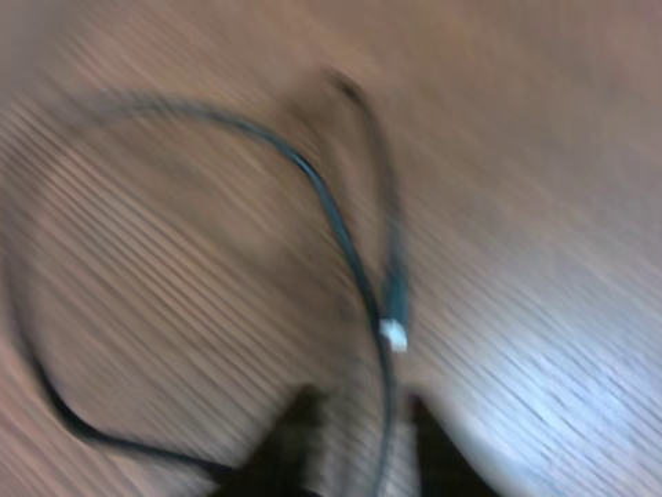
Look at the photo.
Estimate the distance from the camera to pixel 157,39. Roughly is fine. 249 millimeters
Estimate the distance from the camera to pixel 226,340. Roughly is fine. 223 millimeters
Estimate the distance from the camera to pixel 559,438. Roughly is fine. 193 millimeters
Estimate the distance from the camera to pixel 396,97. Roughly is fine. 225 millimeters
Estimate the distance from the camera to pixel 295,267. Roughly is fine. 221 millimeters
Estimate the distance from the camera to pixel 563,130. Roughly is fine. 210 millimeters
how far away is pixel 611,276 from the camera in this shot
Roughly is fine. 198 millimeters
